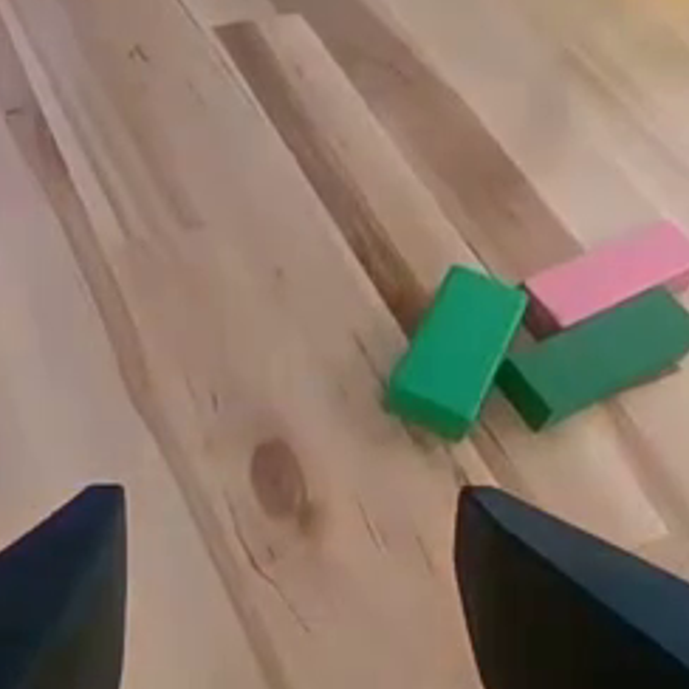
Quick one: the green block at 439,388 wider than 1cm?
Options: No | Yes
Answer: Yes
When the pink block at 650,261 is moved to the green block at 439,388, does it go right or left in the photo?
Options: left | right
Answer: left
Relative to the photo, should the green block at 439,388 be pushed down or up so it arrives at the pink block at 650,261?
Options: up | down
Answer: up
